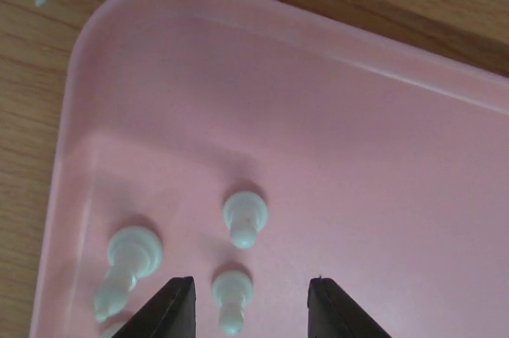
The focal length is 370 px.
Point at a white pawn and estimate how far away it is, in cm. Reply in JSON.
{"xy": [231, 288], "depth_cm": 14.1}
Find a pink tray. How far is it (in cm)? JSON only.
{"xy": [402, 162], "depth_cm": 12.9}
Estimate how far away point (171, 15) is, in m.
0.11
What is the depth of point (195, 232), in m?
0.14
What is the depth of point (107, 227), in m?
0.14
